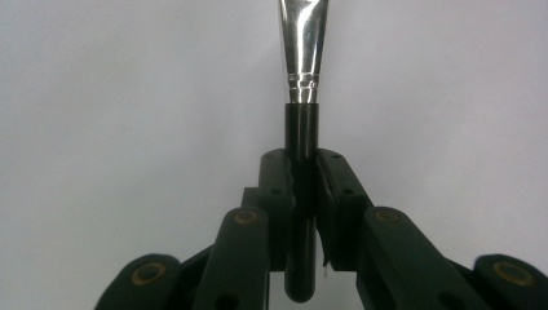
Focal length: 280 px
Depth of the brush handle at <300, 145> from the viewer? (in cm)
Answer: 8 cm
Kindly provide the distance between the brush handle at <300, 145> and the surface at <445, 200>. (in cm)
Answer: 11 cm
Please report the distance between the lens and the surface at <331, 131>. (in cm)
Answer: 14 cm
